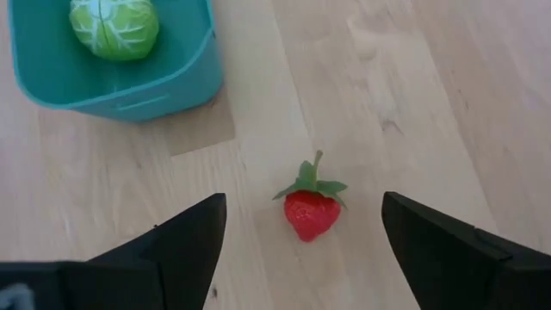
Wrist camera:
Q: Given a maximum fingertip travel of 0.4 metres, is the green fruit seen at (115, 24) out of reach of the gripper?
Options: Yes | No
A: No
Q: To reach the green fruit seen at (115, 24), which vertical direction in the picture must the small red strawberry seen at (314, 202) travel?
Options: up | down
A: up
Q: Is the small red strawberry seen at (314, 202) to the right of the green fruit seen at (115, 24) or to the left of it, in the image?
Options: left | right
A: right
